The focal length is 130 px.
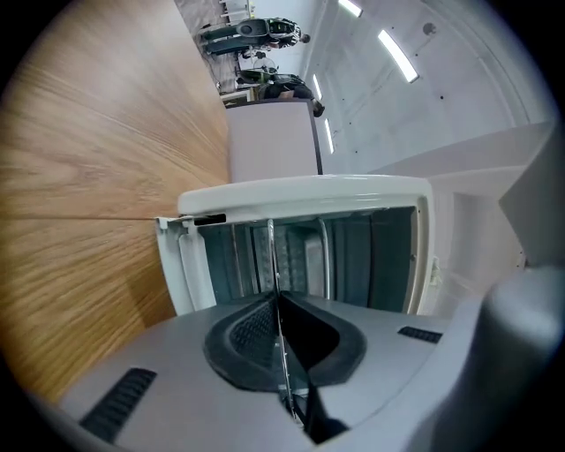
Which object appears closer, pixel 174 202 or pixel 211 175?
pixel 174 202

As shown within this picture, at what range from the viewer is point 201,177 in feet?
0.553

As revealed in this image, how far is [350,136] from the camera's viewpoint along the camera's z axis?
334.2 cm

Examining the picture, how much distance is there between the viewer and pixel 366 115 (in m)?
2.498

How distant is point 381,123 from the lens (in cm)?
217.2

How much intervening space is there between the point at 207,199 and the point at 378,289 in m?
0.231

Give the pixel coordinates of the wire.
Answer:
(270, 257)

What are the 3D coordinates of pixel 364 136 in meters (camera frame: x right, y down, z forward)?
(2.335, -2.480, 2.854)

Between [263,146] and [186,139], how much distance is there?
0.230 metres

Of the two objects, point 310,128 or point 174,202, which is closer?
point 174,202

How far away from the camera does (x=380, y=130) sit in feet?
7.547

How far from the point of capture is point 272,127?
1.027ft

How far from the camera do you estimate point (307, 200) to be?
0.093m

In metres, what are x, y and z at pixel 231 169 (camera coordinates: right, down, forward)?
(-0.120, -0.147, 0.316)

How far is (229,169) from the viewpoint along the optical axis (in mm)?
306

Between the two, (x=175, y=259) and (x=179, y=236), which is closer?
(x=175, y=259)

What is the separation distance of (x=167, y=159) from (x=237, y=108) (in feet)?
1.133

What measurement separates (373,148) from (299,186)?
4053mm
